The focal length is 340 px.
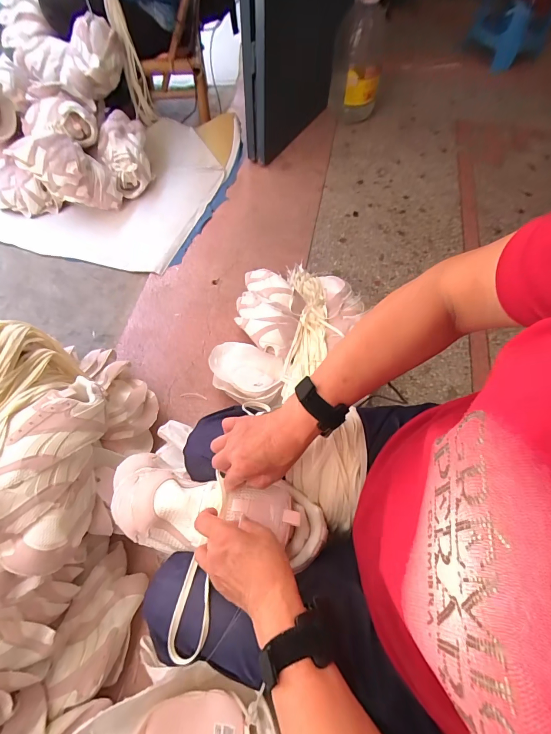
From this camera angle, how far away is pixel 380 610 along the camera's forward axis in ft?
1.083

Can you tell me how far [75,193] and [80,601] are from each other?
1.192 metres

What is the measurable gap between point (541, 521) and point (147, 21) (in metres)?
1.735

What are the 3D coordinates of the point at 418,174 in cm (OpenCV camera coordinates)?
(60.3, -81.2, 144.3)

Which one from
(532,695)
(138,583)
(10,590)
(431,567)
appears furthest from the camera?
(138,583)

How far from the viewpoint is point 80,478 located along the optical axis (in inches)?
22.39

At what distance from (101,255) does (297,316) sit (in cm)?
101.9

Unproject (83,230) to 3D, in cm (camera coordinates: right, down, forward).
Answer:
(-75.4, -53.6, 134.4)

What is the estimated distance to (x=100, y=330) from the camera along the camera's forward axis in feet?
3.487

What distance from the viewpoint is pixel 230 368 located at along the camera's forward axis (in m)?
0.909

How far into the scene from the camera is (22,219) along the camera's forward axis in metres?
1.286

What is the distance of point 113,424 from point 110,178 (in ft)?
2.989

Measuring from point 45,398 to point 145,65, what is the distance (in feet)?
4.726

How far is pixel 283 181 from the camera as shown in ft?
4.492

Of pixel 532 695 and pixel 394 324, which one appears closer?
pixel 532 695

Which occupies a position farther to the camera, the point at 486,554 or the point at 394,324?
the point at 394,324

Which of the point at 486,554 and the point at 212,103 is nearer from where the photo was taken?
the point at 486,554

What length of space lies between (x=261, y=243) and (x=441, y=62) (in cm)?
183.3

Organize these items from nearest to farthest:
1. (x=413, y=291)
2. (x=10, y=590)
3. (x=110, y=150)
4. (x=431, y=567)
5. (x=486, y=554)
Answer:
(x=486, y=554)
(x=431, y=567)
(x=413, y=291)
(x=10, y=590)
(x=110, y=150)

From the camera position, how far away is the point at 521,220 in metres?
1.367

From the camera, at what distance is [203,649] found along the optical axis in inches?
14.59

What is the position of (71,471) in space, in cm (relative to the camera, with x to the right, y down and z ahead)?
(-32.8, 16.7, 55.1)

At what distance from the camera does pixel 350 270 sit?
1182 mm
